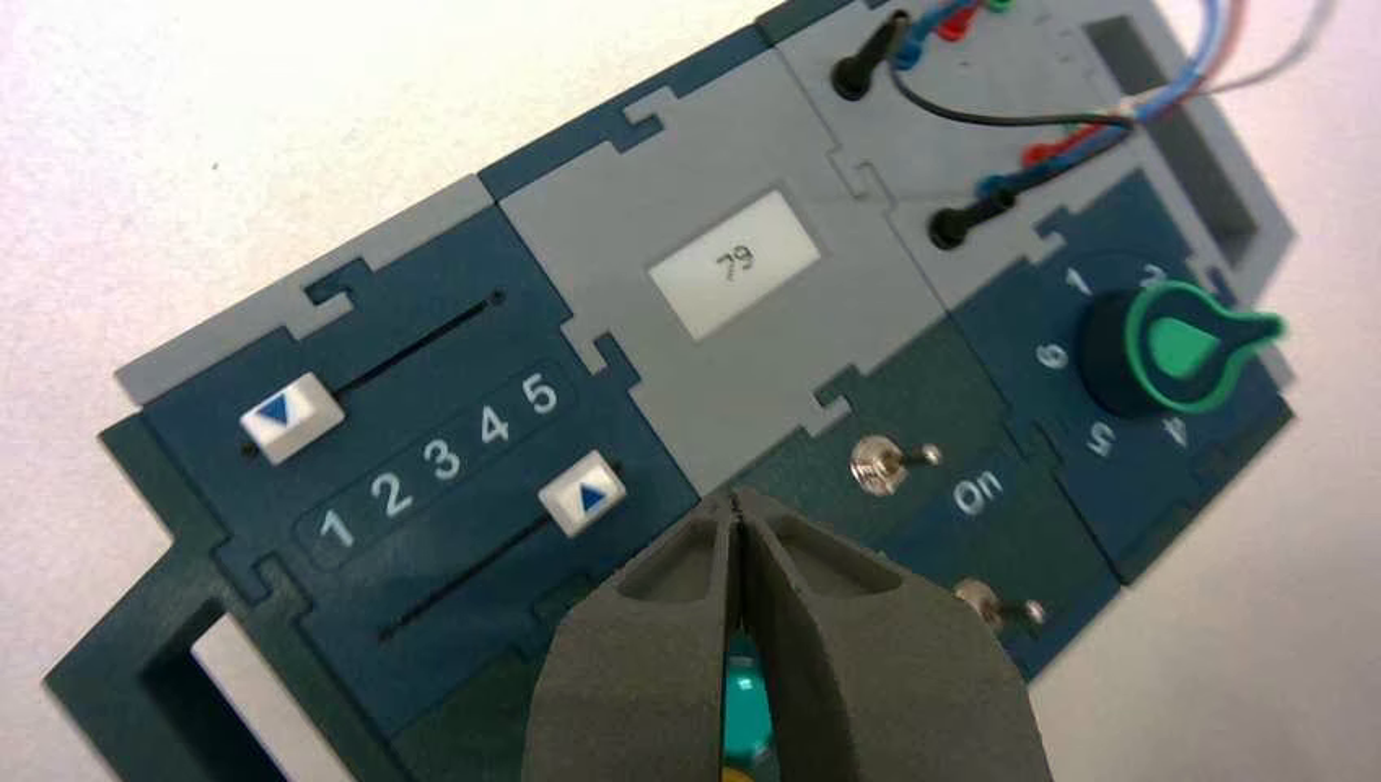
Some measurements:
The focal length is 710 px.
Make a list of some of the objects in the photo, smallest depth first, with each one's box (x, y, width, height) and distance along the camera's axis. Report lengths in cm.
1. blue gray task board: [47, 0, 1244, 780]; 17.9 cm
2. black cable plug: [831, 11, 79, 90]; 21.7 cm
3. black cable plug: [928, 187, 90, 64]; 22.2 cm

